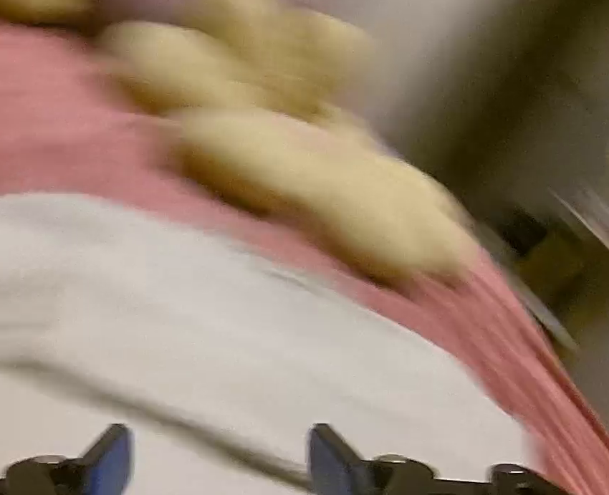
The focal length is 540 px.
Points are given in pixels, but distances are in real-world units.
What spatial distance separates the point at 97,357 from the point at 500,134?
3.655 meters

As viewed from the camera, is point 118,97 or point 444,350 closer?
point 444,350

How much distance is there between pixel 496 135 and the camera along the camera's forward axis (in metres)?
3.527

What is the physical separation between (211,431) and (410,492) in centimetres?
18.3

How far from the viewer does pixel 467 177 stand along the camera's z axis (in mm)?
3636

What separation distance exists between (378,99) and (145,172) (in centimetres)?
196.4

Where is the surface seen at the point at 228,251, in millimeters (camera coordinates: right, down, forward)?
(-60, 3, 419)

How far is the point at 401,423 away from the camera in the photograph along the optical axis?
0.365 meters

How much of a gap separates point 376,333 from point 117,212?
23.4 centimetres

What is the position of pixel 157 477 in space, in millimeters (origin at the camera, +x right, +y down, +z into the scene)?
(-61, 98, 209)

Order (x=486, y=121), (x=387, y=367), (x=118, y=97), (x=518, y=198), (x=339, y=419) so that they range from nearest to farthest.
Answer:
(x=339, y=419) < (x=387, y=367) < (x=118, y=97) < (x=518, y=198) < (x=486, y=121)

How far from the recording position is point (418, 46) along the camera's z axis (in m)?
2.178

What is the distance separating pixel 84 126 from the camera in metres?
0.476

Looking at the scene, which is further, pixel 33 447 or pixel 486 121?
pixel 486 121

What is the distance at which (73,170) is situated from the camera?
39.9 cm

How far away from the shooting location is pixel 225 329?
0.333 metres

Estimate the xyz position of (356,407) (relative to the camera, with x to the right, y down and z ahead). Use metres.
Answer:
(0.037, 0.106, 0.348)

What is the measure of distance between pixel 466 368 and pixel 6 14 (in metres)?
0.710

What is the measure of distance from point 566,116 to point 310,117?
276.5 cm

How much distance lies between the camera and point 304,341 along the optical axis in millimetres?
379

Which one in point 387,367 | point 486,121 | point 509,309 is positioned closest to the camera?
point 387,367

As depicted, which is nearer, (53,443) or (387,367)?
(53,443)

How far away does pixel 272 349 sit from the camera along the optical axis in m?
0.346
